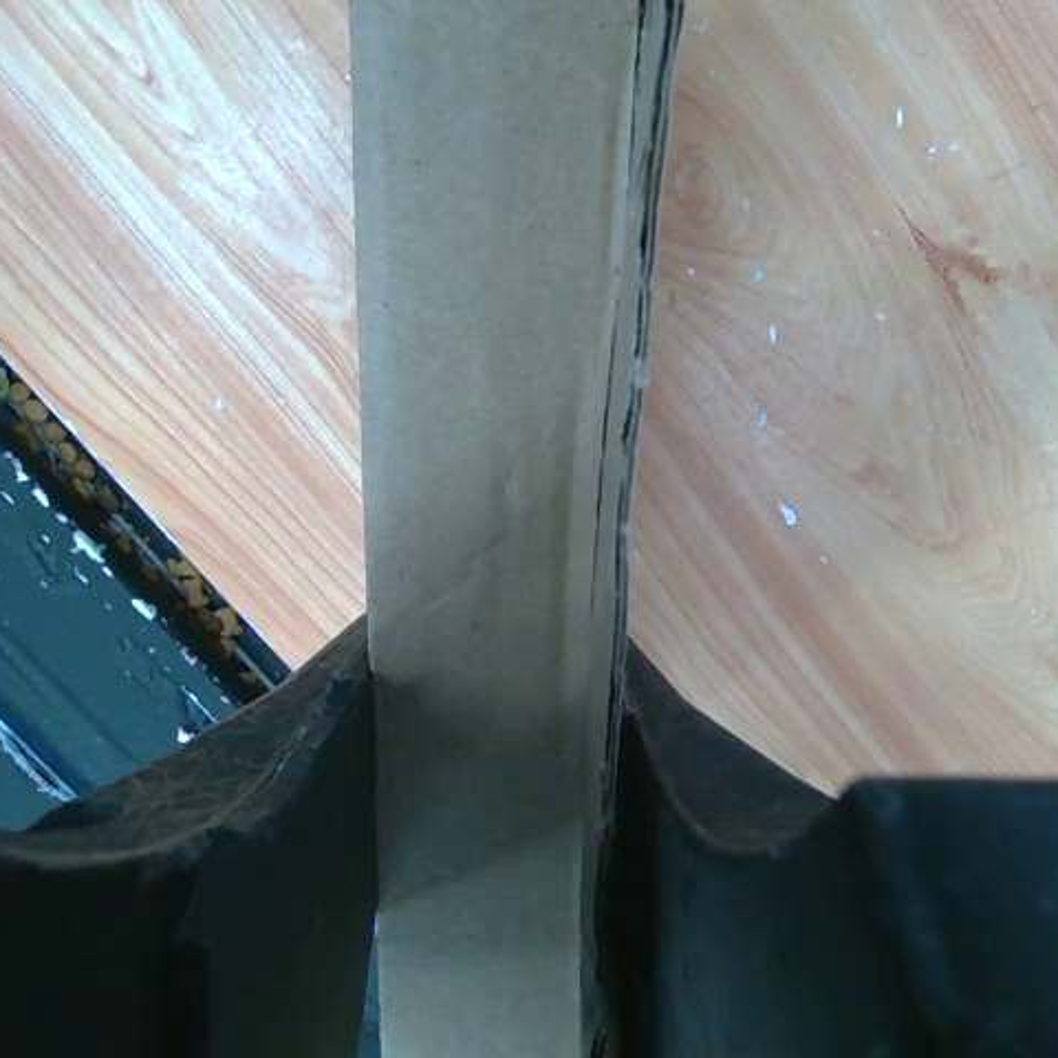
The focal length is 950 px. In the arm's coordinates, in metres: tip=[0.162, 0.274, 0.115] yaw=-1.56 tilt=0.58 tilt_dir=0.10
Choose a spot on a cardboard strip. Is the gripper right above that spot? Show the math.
Cardboard strip: pixel (508, 89)
Where the gripper would land: (490, 637)
Offset right in the picture ≈ 0.007 m
Offset up in the picture ≈ 0.075 m
Picture right, in the arm's axes = (cos(yaw), sin(yaw)) = (cos(-1.56), sin(-1.56)) = (0.011, -1.000)
Picture up, in the arm's axes = (-sin(yaw), cos(yaw)) = (1.000, 0.011)
Move = offset right · picture right + offset up · picture up = 0.007 · (0.011, -1.000) + 0.075 · (1.000, 0.011) = (0.075, -0.006) m
Goal = tip + move = (0.162, 0.274) + (0.075, -0.006) = (0.237, 0.268) m
Distance to move = √(0.075² + (-0.006)²) = 0.075 m
Lined up (within 0.02 m)? 0.075 ≥ 0.02, so no
